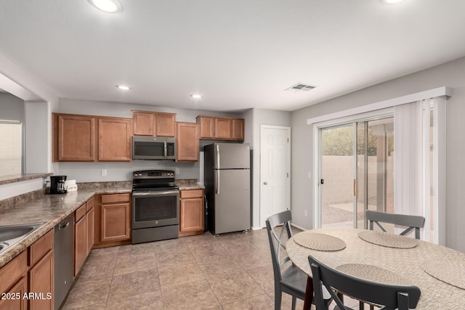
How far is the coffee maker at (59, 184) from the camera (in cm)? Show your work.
Endpoints: (58, 175), (58, 194)
True size ≈ 26.9 cm
Size in the image = 194 - 175 = 19 px
Focal length ≈ 220 px
Depth = focal length * true size / size in the image = 220 * 26.9 / 19 = 311.5 cm
